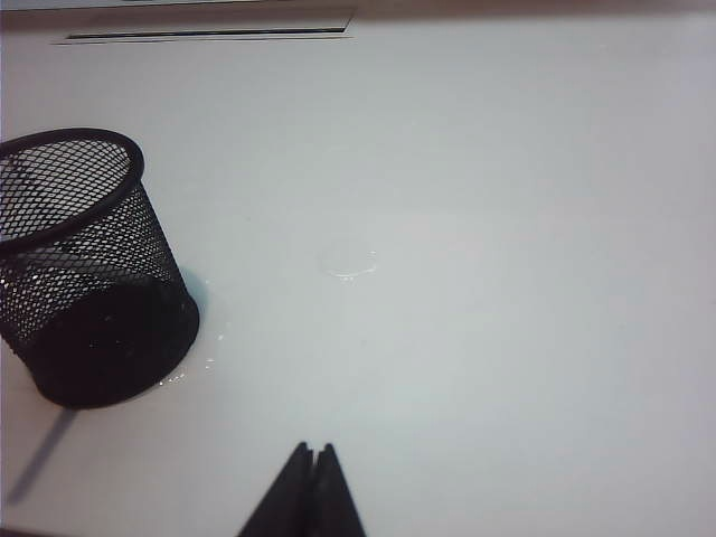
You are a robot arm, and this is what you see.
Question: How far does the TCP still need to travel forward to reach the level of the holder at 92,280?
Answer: 108 mm

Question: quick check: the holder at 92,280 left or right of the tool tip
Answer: left

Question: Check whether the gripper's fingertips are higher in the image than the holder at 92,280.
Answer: no

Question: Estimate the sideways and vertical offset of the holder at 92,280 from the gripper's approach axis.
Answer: left by 103 mm; down by 30 mm

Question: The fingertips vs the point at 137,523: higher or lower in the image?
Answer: higher

